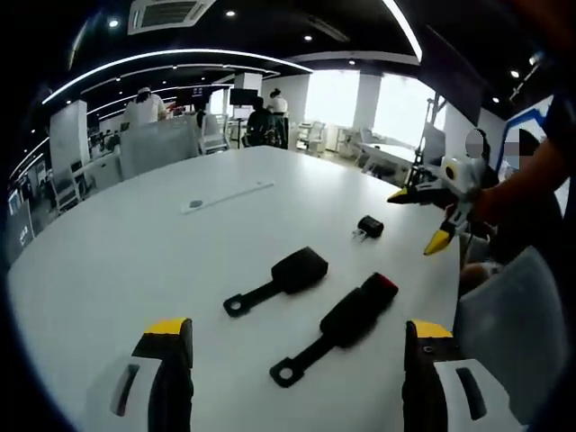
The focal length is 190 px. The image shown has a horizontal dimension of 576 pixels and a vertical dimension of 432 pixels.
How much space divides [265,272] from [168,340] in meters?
0.228

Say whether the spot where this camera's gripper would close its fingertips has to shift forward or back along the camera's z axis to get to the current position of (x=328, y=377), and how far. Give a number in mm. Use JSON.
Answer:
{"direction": "forward", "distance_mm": 51}

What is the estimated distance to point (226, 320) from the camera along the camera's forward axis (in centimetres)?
21.6

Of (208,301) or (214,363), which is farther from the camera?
(208,301)

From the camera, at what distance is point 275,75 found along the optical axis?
4.639 metres

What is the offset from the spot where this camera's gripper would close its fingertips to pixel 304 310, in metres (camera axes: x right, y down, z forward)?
(0.007, 0.051, 0.127)

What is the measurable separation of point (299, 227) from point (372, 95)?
15.184 feet

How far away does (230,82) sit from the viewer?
16.129ft

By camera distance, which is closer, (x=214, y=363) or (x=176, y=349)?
(x=176, y=349)

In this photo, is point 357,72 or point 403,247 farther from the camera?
point 357,72

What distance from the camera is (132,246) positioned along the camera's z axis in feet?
0.971

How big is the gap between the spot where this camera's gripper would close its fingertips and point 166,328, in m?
0.085

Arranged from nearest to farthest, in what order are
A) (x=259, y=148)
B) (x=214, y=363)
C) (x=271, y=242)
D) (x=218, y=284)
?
(x=214, y=363) < (x=218, y=284) < (x=271, y=242) < (x=259, y=148)

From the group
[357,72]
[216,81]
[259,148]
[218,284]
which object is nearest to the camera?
[218,284]

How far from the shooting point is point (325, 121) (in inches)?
170.89

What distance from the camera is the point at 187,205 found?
0.444 meters

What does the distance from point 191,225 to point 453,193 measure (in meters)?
0.535

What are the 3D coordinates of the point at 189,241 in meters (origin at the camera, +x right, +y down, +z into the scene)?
(-0.211, 0.023, 0.332)

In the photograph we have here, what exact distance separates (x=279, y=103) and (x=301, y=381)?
4.019m

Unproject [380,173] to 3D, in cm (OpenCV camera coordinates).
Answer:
(109.1, -74.0, 225.9)

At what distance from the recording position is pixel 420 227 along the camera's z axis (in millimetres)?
459

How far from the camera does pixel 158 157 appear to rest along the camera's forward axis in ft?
2.489

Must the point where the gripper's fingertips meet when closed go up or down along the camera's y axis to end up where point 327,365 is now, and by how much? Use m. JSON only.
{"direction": "down", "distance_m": 0.099}

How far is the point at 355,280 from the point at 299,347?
0.478 ft

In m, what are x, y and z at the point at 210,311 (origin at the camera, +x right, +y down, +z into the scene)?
(-0.117, 0.111, 0.222)

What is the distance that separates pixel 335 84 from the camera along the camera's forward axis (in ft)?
12.451

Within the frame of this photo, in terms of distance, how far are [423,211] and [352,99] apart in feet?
14.760
